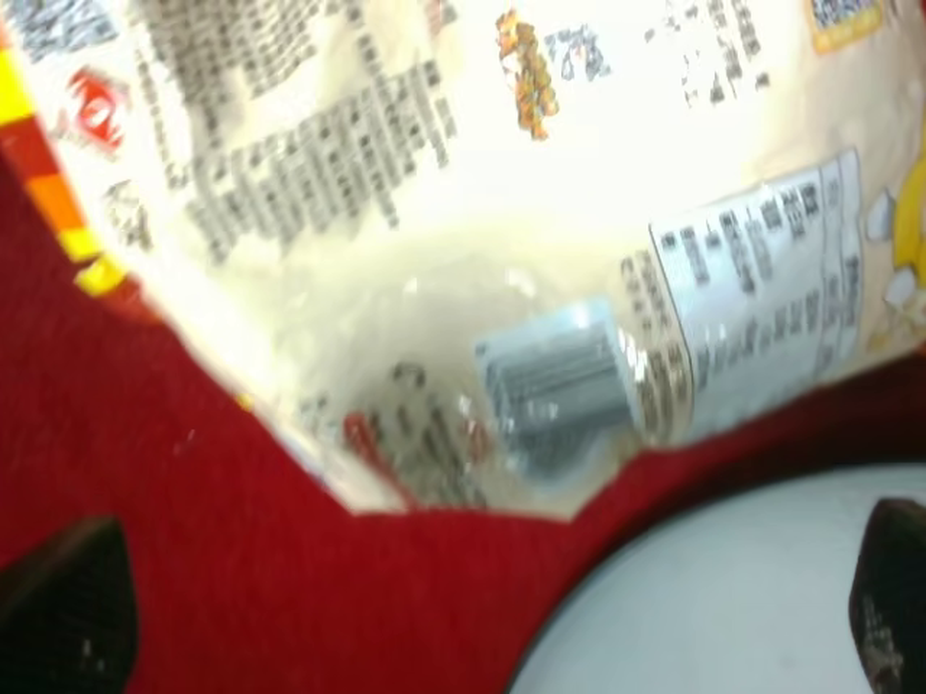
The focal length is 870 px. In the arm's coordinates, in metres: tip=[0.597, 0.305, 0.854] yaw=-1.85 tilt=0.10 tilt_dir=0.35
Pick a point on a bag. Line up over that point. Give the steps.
Bag: at (478, 217)
Spot straight below the gripper: (501, 431)
Gap right in the image ≈ -0.005 m
Gap up in the image ≈ 0.039 m
Image right, in the arm's axes = (cos(yaw), sin(yaw)) = (cos(-1.85), sin(-1.85)) = (-0.276, -0.961)
Image up, in the arm's axes = (-sin(yaw), cos(yaw)) = (0.961, -0.276)
Move = gap right · image right + gap up · image up = -0.005 · (-0.276, -0.961) + 0.039 · (0.961, -0.276) = (0.039, -0.006) m
New position = tip + move = (0.597, 0.305) + (0.039, -0.006) = (0.636, 0.299) m
Distance to move = √(0.039² + (-0.006)²) = 0.039 m
Already lined up (within 0.02 m)? 0.039 ≥ 0.02, so no
